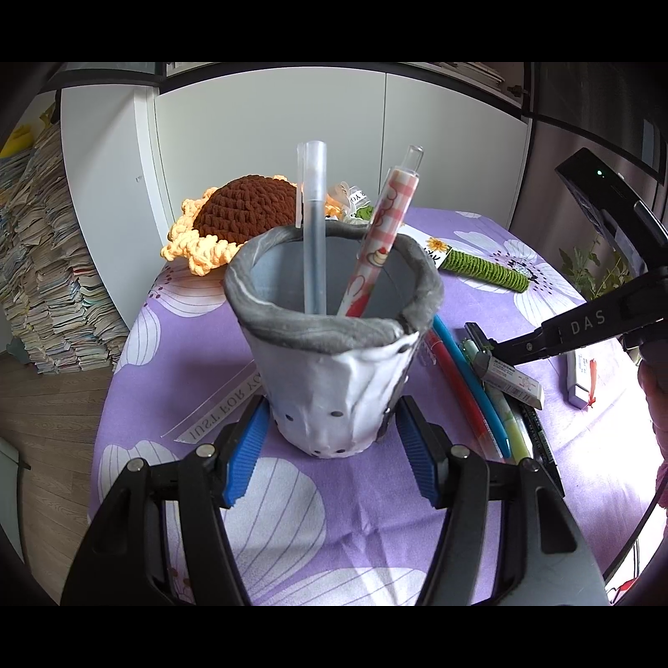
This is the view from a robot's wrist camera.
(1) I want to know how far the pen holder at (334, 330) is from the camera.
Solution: 5.9 cm
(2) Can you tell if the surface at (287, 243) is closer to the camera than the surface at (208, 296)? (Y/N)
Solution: Y
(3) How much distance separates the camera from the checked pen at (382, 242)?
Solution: 8.9 cm
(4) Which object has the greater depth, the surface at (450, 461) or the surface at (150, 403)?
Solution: the surface at (150, 403)
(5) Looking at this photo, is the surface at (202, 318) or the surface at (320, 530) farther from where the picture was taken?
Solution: the surface at (202, 318)
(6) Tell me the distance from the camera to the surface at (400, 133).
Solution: 46.6 cm
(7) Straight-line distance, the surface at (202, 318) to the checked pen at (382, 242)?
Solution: 17.8 cm
